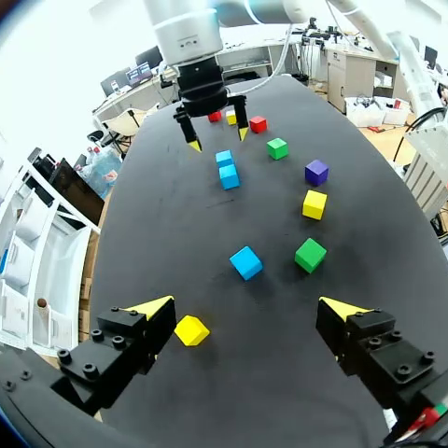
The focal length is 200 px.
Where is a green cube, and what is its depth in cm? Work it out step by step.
Location: (309, 256)
Endpoints: (300, 266), (319, 244)
Apparent size = √((319 - 300)² + (266 - 244)²) = 29 px
Actual size ≈ 3.8 cm
Distance = focal length × actual size / apparent size = 200 × 3.8 / 29 = 26.2 cm
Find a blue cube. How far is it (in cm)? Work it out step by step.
Location: (247, 263)
Endpoints: (238, 252), (255, 274)
Apparent size = √((255 - 238)² + (274 - 252)²) = 28 px
Actual size ≈ 3.6 cm
Distance = focal length × actual size / apparent size = 200 × 3.6 / 28 = 25.7 cm
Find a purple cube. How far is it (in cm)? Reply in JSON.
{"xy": [315, 172], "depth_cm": 30.8}
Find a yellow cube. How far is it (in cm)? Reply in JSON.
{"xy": [314, 205], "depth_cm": 27.7}
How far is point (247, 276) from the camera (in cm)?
25.8
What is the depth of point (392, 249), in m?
0.243
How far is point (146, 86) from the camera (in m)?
1.761
